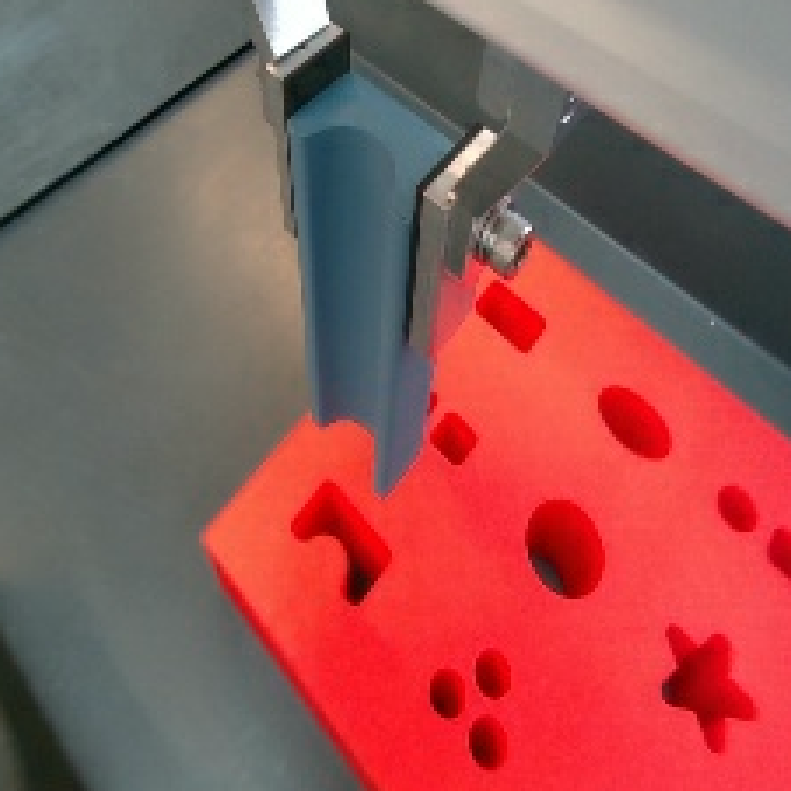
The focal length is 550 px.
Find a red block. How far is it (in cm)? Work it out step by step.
Location: (579, 600)
Opposite edges: (357, 765), (787, 441)
Size in pixels = √((787 - 357)² + (765 - 441)²) = 538 px
Actual size ≈ 24.3 cm
Distance from the camera = focal length × actual size / size in pixels = 550 × 24.3 / 538 = 24.8 cm
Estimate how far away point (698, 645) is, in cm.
23.0
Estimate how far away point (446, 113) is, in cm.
45.6
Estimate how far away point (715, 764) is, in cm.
21.1
